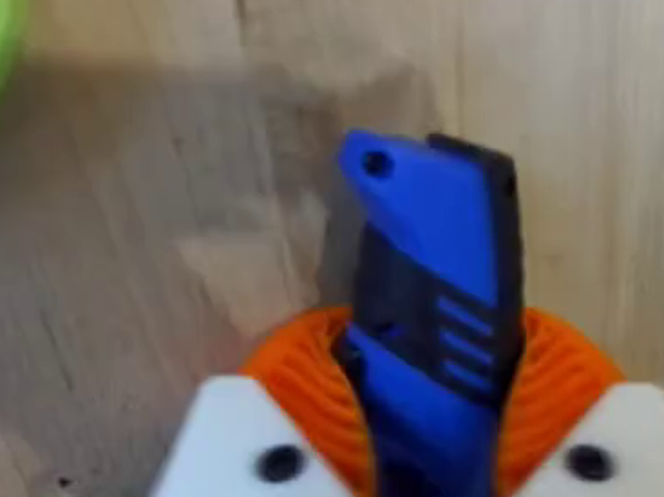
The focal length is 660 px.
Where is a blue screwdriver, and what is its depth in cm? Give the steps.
Position in the image: (429, 333)
Endpoints: (344, 336), (521, 333)
Size in pixels = √((521 − 344)² + (336 − 333)²) = 177 px
Real size ≈ 4.7 cm
Distance from the camera = focal length × real size / size in pixels = 660 × 4.7 / 177 = 17.5 cm
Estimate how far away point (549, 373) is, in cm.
17.0
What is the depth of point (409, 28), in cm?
18.5
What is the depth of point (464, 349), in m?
0.17
